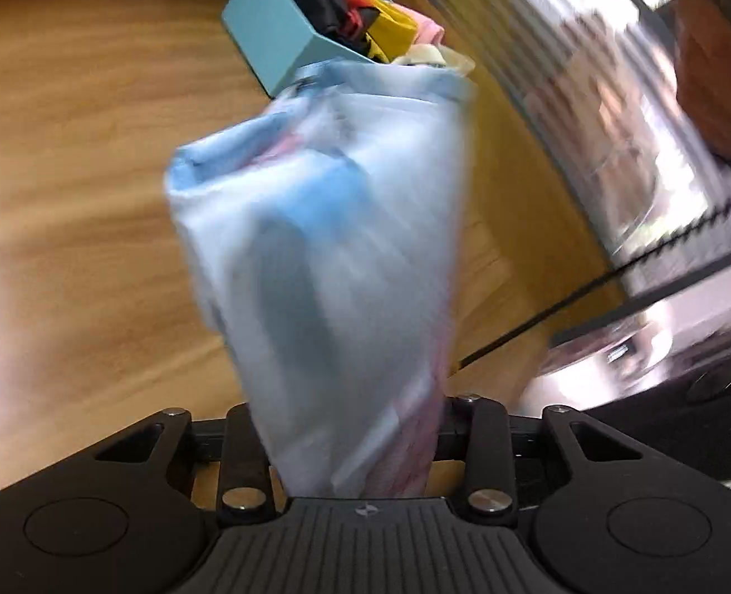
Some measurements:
Estimate the true distance between the teal box at (274, 29) and pixel (628, 141). [centimetres]
The straight-line distance between the teal box at (274, 29) and pixel (628, 141) is 41.2 cm.
Quick check: how far is pixel (126, 282) from the wooden table at (52, 168)? [centimetres]
Measured in 3D, the distance from pixel (126, 282) to the wooden table at (52, 168) is 10.5 cm.
need distance pixel (397, 506) to pixel (148, 275)
[centimetres]
The actual distance between pixel (397, 506) and pixel (148, 275) is close to 23.5 cm.
Which is further off, the wooden table at (52, 168) or the teal box at (274, 29)?
Measured from the camera, the farther of the wooden table at (52, 168) and the teal box at (274, 29) is the teal box.
Pixel (150, 241) farther than pixel (210, 545) by? [centimetres]
Seen from the camera, pixel (150, 241) lies further off than pixel (210, 545) by about 20.0 cm.
Let me know the depth of pixel (148, 275). [centimetres]
In camera coordinates, pixel (148, 275) has a depth of 24.2 cm.
